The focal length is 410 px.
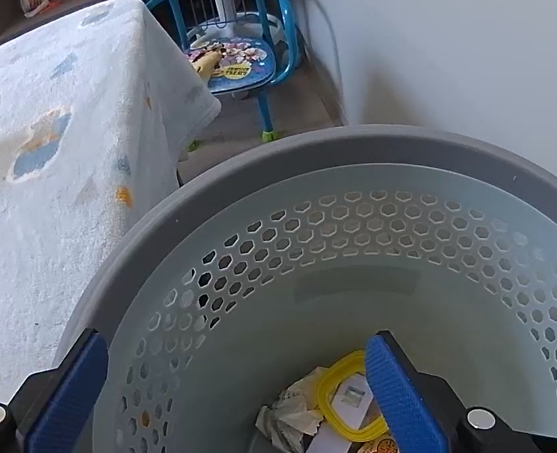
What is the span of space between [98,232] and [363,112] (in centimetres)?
62.2

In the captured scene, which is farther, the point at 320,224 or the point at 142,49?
the point at 142,49

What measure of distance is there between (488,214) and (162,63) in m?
0.413

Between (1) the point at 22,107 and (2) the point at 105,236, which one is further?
(1) the point at 22,107

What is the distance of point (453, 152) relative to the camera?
190 millimetres

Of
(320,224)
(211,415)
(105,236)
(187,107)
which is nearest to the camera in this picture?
(105,236)

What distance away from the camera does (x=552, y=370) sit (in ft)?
0.607

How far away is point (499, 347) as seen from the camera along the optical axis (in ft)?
0.748

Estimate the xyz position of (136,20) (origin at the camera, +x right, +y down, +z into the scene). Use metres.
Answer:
(-0.162, -0.246, 0.415)

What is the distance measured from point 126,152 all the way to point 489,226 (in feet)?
0.757

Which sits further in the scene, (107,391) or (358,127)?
(358,127)

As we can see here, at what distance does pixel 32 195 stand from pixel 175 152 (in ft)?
0.931

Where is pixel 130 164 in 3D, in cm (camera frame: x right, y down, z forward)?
(-9.8, -4.1, 25.5)

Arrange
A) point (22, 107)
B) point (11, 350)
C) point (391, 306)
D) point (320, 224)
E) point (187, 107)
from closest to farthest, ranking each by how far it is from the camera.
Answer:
1. point (11, 350)
2. point (320, 224)
3. point (391, 306)
4. point (22, 107)
5. point (187, 107)

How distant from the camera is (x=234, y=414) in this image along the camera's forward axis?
0.296 m

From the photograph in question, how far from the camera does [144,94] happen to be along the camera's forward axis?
1.073 ft

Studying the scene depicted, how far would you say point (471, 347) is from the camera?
0.829 feet

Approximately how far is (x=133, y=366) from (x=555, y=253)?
214mm

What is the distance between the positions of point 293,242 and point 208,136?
2.574 feet

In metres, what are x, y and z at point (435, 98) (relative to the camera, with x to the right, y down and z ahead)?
(0.189, -0.150, 0.439)

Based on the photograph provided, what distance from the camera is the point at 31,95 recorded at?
0.338 m

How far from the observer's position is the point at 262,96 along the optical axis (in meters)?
0.823

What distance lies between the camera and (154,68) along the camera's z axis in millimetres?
404
